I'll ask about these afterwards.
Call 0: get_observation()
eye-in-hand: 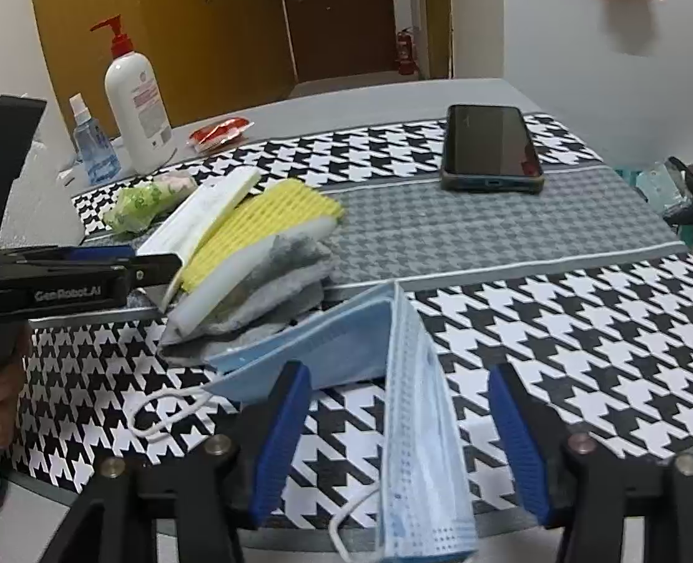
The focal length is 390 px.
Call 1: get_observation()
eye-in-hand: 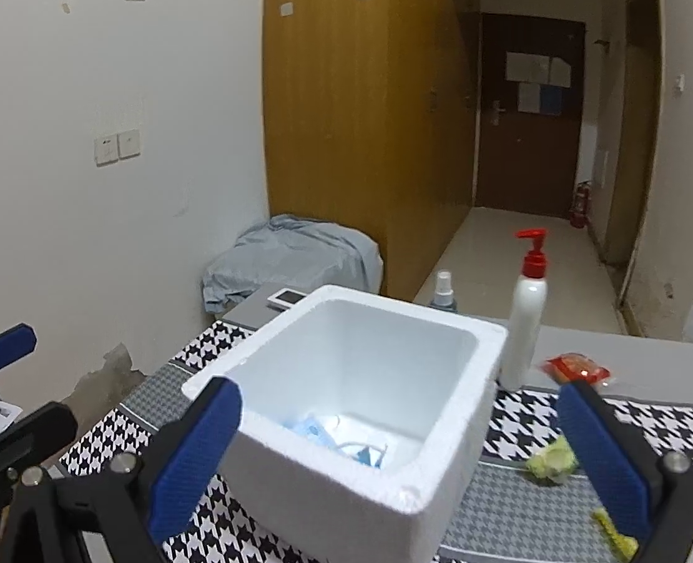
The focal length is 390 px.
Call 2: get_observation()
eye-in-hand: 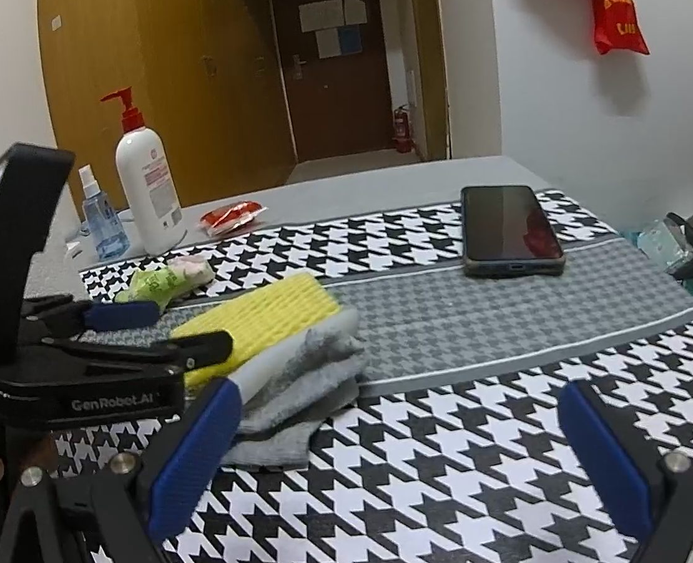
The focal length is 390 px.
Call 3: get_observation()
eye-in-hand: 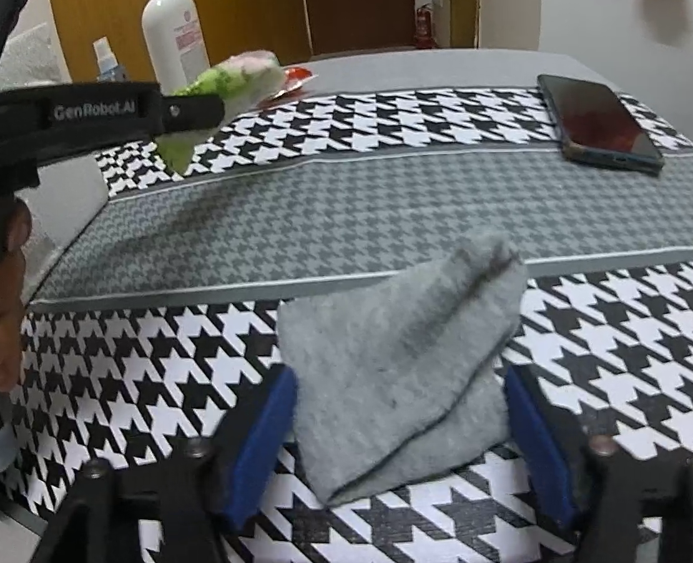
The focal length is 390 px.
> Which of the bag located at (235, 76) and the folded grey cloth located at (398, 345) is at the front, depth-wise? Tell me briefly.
Looks like the folded grey cloth.
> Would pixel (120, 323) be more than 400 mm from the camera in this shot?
no
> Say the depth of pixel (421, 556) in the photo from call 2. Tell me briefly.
115 mm.
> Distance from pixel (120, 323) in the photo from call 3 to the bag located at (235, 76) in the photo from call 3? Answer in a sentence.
It's about 141 mm.
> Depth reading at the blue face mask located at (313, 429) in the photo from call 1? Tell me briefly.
Maybe 318 mm.
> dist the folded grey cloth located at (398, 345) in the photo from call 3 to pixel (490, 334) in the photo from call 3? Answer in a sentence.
My estimate is 32 mm.
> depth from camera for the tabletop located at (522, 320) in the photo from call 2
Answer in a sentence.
The camera is 216 mm from the tabletop located at (522, 320) in the photo from call 2.
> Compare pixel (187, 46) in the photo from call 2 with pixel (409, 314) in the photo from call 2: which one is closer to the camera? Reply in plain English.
Pixel (409, 314) in the photo from call 2, by the look of it.
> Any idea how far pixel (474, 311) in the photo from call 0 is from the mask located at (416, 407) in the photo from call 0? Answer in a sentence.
My estimate is 83 mm.
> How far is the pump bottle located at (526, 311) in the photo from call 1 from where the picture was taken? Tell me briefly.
Roughly 380 mm from the viewpoint.
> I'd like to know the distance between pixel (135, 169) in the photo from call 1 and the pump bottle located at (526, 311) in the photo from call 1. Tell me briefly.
About 1187 mm.
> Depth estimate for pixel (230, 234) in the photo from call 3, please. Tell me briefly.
Estimated at 204 mm.
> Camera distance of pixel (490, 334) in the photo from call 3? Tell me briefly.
Roughly 122 mm.
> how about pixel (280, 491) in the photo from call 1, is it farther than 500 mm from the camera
no
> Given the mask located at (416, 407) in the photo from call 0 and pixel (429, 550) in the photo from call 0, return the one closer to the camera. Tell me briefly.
Pixel (429, 550) in the photo from call 0, I think.
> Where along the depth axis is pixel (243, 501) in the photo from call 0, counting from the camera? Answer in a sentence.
The depth is 66 mm.
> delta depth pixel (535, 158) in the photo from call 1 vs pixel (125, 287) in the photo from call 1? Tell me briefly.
Just about 2178 mm.
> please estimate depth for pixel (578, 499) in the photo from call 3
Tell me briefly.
Depth: 57 mm.
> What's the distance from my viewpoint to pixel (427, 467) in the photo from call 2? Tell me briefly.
Maybe 150 mm.
